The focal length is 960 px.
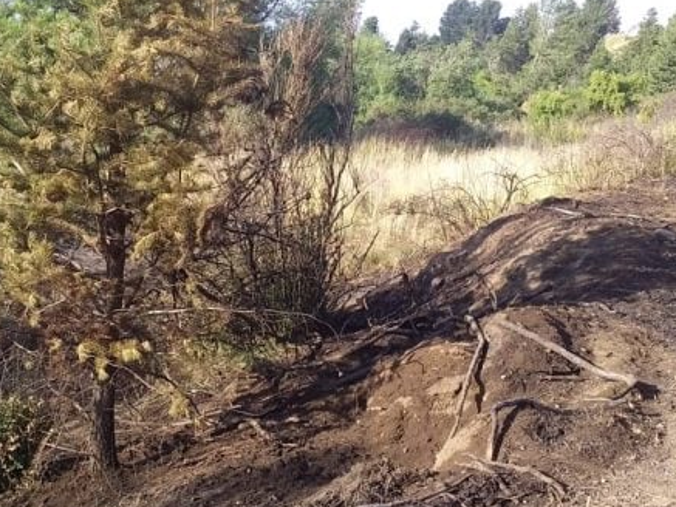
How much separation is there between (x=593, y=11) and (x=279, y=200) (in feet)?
189

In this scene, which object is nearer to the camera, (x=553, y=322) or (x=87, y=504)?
(x=87, y=504)

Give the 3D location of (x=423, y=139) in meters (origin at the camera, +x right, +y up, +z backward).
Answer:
(1.77, 2.38, -20.12)

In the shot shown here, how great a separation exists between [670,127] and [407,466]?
12.3m

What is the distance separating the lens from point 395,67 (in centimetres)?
3574

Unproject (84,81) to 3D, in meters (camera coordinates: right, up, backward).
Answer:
(-1.02, 0.70, -3.82)

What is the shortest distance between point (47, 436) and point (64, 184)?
1.61 meters

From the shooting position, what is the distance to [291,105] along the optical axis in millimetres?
5685

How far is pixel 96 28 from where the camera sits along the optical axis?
159 inches

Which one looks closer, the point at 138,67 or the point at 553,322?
the point at 138,67

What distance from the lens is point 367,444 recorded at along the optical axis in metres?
4.82

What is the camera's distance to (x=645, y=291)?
21.1 ft

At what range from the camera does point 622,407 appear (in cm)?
473

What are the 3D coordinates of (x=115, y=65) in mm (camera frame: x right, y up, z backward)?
(-906, 764, -3847)

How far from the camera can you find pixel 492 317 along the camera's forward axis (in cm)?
558

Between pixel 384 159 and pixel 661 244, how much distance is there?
758 cm

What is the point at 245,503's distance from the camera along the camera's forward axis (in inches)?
170

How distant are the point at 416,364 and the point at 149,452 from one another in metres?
1.51

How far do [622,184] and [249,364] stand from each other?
7157 mm

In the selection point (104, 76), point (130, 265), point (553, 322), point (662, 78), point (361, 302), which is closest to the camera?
point (104, 76)

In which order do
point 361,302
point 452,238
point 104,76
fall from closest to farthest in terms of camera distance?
1. point 104,76
2. point 361,302
3. point 452,238

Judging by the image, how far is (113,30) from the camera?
13.1 ft

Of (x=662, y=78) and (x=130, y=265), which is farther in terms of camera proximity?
(x=662, y=78)
